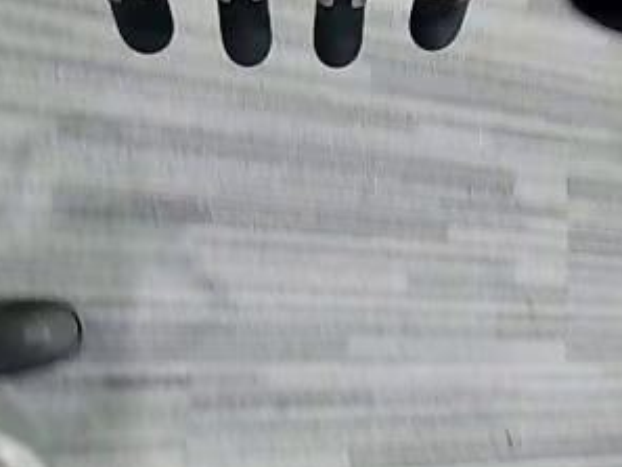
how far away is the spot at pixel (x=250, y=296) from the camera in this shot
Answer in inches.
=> ~26 in
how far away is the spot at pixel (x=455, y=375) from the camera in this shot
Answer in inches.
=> ~30 in
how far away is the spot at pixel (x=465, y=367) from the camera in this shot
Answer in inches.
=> ~30 in
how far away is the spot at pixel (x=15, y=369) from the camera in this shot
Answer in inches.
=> ~20 in
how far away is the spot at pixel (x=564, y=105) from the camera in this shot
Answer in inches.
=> ~32 in
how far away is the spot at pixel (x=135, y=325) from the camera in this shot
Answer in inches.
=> ~24 in
